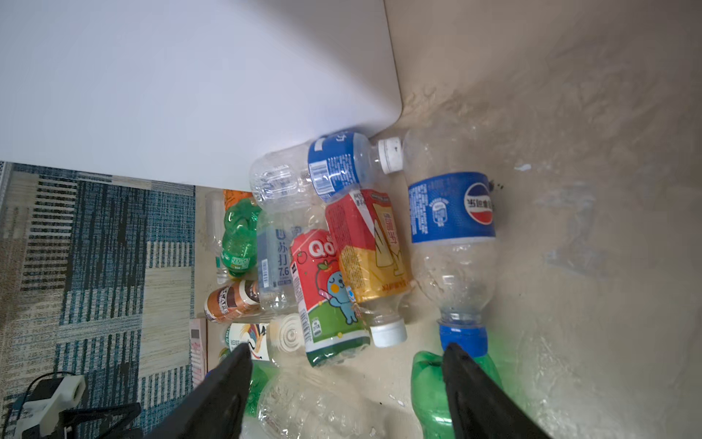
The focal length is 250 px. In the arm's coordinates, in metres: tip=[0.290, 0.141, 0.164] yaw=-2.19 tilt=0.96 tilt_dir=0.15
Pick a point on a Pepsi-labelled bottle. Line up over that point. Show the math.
Pepsi-labelled bottle: pixel (452, 212)
Going straight down, the gripper lands at: (451, 315)
Error right in the picture ≈ 0.009 m
Error up in the picture ≈ 0.063 m
Picture right, in the arm's axes = (cos(yaw), sin(yaw)) = (cos(-2.19), sin(-2.19)) = (-0.580, -0.814)
Picture up, in the arm's axes = (-sin(yaw), cos(yaw)) = (0.814, -0.580)
Move = error right * picture right + error up * picture up = 0.009 * (-0.580, -0.814) + 0.063 * (0.814, -0.580) = (0.046, -0.044) m
Goal = tip + move = (0.290, 0.141) + (0.046, -0.044) = (0.336, 0.097) m
Length of the move = sqrt(0.046^2 + (-0.044)^2) = 0.064 m
Lined up before the move (within 0.02 m)? 0.064 >= 0.02, so no
